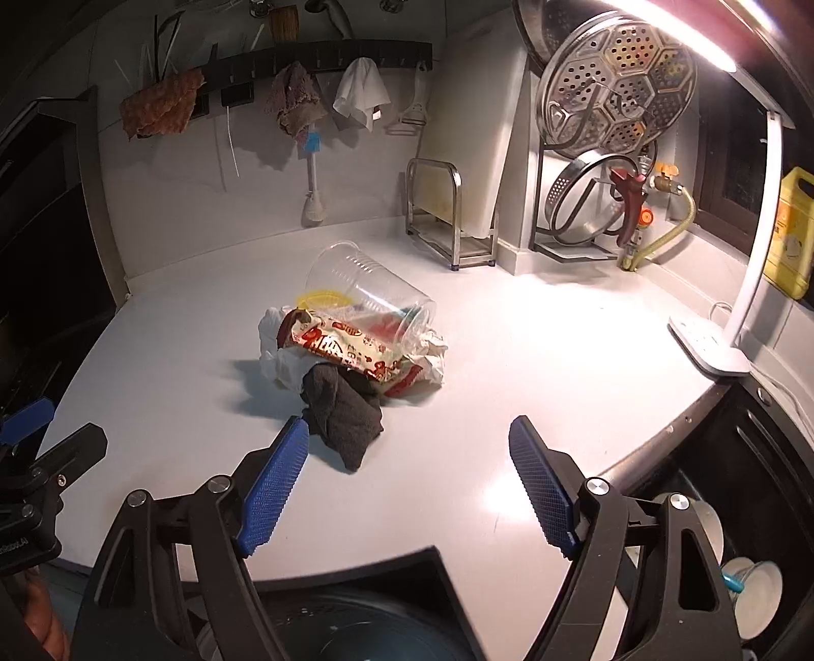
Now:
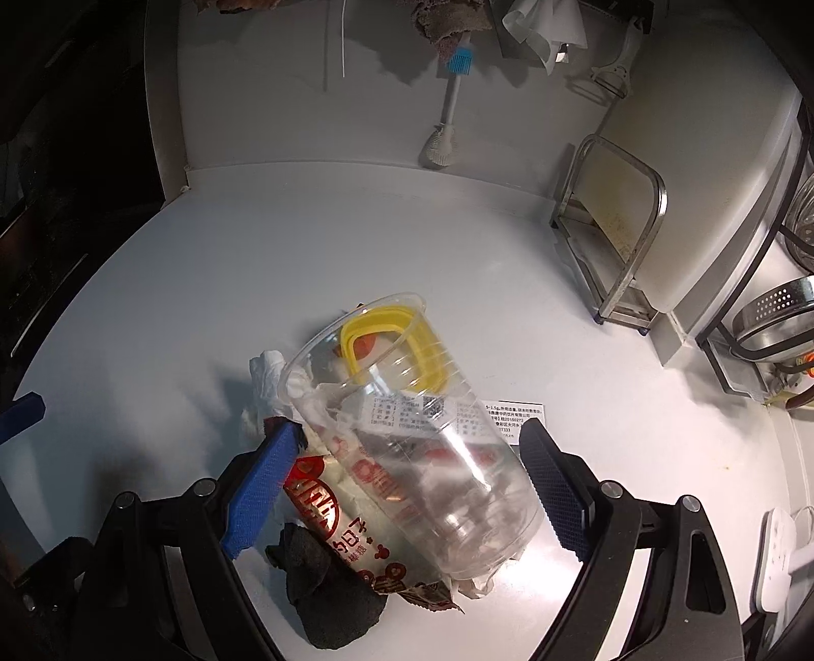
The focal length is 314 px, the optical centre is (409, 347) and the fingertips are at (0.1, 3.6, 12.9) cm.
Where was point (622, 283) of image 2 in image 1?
[456, 237]
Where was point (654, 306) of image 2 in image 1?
[480, 237]
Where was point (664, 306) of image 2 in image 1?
[482, 231]
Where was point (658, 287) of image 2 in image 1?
[475, 224]
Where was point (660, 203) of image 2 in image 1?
[455, 179]
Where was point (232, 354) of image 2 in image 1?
[228, 352]
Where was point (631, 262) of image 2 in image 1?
[454, 221]
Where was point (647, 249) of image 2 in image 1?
[460, 208]
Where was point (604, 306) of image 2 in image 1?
[453, 258]
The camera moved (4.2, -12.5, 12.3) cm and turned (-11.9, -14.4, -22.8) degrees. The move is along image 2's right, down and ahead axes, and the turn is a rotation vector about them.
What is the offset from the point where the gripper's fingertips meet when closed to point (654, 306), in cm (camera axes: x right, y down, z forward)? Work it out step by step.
Same point in image 1: (480, 237)
Lens distortion: noticeable, but triangulation still works here
Without the rotation = (480, 237) rotated by (11.9, 14.4, 22.8) degrees = (642, 203)
Parallax in y = 203 - 306 = -103 px
Pixels from centre = 203 - 347 = -144 px
Depth = (focal length × move down - pixels from centre × move ahead) / parallax = (314 × (-12.5) - (-144) × 12.3) / (-103) = (-3925 - (-1771.2)) / (-103) = -2153.8 / (-103) = 20.9 cm
Right of the camera ≈ 21.4 cm
Down from the camera ≈ -3.6 cm
From the fingertips = (right, down, depth) - fingertips = (21.4, -3.6, 20.9) - (0.1, 3.6, 12.9) = (21.3, -7.2, 8.0) cm
Would closing now pinch that exact spot? no
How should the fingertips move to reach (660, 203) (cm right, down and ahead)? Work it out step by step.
Same point in image 1: (455, 179)
Lens distortion: too large to triangulate
Estimated depth ≈ 18.0 cm
Right of the camera ≈ 21.3 cm
Down from the camera ≈ -12.2 cm
From the fingertips = (right, down, depth) - fingertips = (21.3, -12.2, 18.0) - (0.1, 3.6, 12.9) = (21.2, -15.8, 5.1) cm
Would closing now pinch that exact spot? no
